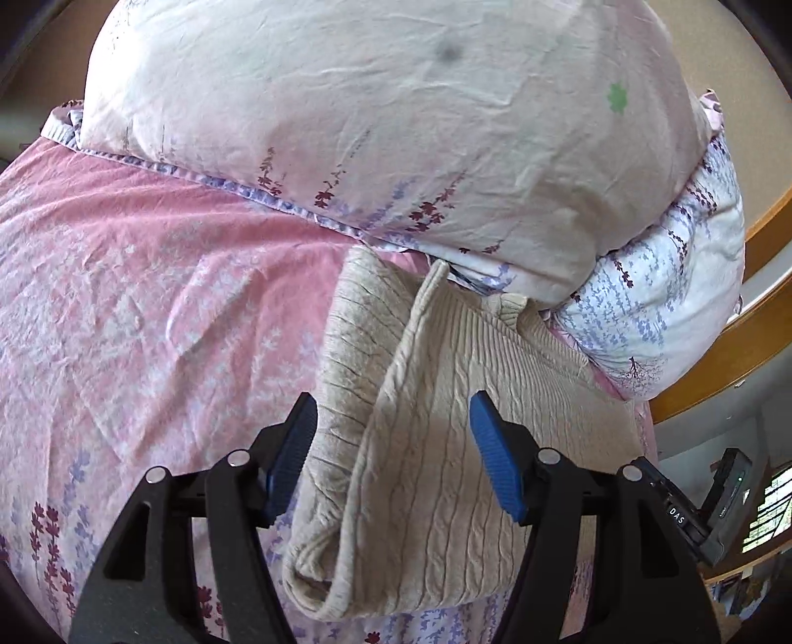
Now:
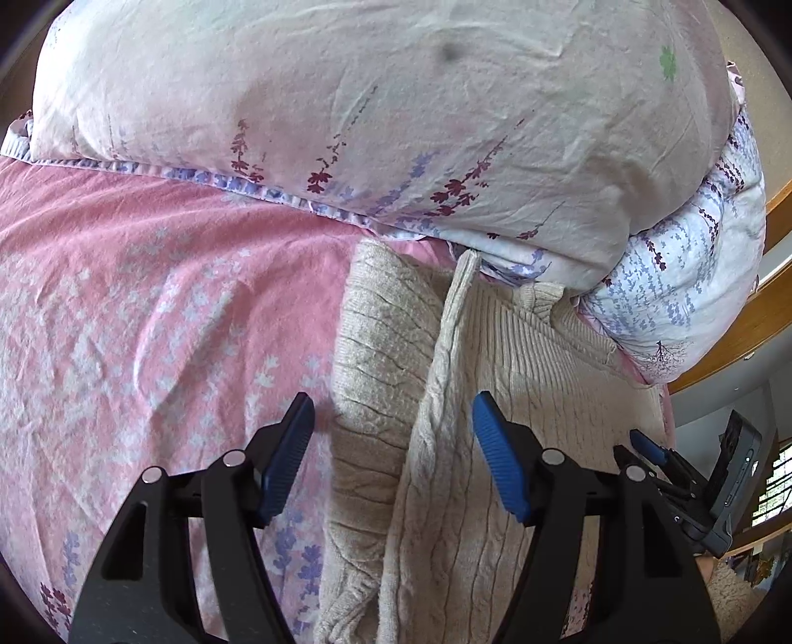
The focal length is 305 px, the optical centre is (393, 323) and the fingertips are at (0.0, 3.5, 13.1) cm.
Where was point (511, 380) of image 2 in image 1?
[469, 366]
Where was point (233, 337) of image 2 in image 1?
[249, 310]
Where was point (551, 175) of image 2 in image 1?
[506, 199]
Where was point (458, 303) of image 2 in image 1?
[426, 299]
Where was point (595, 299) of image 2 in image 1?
[566, 315]
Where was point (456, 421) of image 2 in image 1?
[416, 386]
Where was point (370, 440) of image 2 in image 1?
[347, 391]
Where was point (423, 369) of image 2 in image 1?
[393, 346]
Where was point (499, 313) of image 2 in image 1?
[465, 313]
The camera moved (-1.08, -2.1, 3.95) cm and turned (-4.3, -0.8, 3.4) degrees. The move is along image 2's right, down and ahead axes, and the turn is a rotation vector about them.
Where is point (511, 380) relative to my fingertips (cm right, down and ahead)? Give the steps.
In image 1: (469, 366)
Lens distortion: small
Without the rotation = (469, 366) rotated by (4.3, 0.8, -3.4) degrees = (475, 338)
Disparity in y = 338 - 380 = -42 px
Pixels from centre = 338 - 323 = 15 px
Depth = (focal length * move down - pixels from centre * move ahead) / disparity = (305 * (-2.1) - 15 * 3.95) / (-42) = (-640.5 - 59.25) / (-42) = -699.75 / (-42) = 16.7 cm
Right of the camera ~ 6.8 cm
Down from the camera ~ 3.3 cm
Offset = (right, down, depth) - fingertips = (6.8, 3.3, 16.7) - (0.0, 3.5, 13.1) = (6.8, -0.2, 3.6) cm
Is that point where the fingertips would close? no
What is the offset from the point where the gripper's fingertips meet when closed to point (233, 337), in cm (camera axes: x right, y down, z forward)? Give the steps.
In image 1: (249, 310)
Lens distortion: noticeable, but triangulation still works here
Without the rotation = (249, 310) rotated by (4.3, 0.8, -3.4) degrees = (252, 296)
Disparity in y = 296 - 337 = -41 px
Pixels from centre = 296 - 323 = -27 px
Depth = (focal length * move down - pixels from centre * move ahead) / disparity = (305 * (-2.1) - (-27) * 3.95) / (-41) = (-640.5 - (-106.65)) / (-41) = -533.85 / (-41) = 13.0 cm
Right of the camera ~ -7.6 cm
Down from the camera ~ 0.6 cm
Offset = (right, down, depth) - fingertips = (-7.6, 0.6, 13.0) - (0.0, 3.5, 13.1) = (-7.6, -2.9, -0.1) cm
Is that point where the fingertips would close? no
